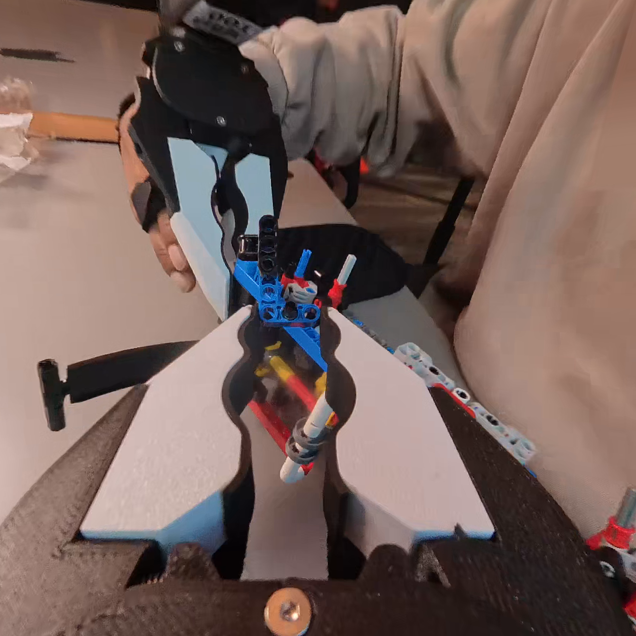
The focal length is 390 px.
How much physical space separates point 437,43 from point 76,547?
39.7 centimetres

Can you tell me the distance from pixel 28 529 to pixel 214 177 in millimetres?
201

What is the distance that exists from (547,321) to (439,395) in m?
0.23

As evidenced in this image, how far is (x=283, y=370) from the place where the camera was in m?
0.15

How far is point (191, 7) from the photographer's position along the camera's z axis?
0.20 metres

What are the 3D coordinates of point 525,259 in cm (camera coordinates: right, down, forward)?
(15.2, -4.0, 30.6)

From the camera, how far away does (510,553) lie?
60mm

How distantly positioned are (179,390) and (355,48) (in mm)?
343

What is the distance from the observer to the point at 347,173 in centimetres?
121.4

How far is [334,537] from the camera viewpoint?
0.702 ft

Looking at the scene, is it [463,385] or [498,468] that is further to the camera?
[463,385]

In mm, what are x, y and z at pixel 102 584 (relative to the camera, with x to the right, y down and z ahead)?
(-32, 39, 51)

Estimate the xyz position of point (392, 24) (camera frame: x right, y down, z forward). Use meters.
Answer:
(0.060, -0.245, 0.358)

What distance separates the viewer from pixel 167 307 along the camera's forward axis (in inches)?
13.28

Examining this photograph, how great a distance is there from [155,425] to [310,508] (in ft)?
0.59

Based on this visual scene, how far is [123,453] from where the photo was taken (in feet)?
0.24

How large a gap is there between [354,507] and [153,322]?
0.964ft

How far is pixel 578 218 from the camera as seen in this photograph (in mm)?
275

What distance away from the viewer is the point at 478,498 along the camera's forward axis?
2.71 inches
